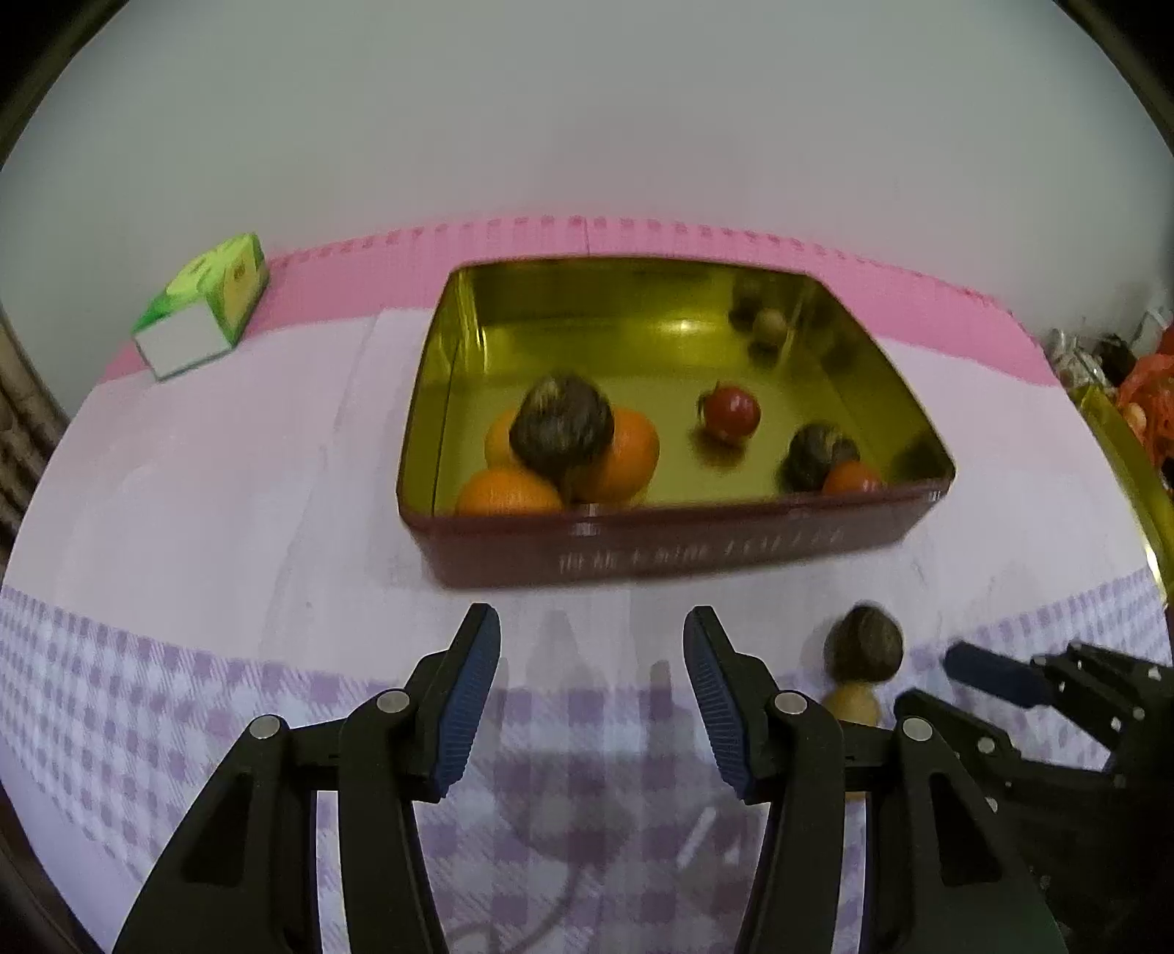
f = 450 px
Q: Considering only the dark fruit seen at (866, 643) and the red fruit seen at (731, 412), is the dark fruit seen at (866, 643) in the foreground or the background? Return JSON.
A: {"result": "the foreground"}
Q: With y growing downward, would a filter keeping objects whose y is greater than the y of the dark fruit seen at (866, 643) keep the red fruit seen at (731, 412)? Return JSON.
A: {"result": "no"}
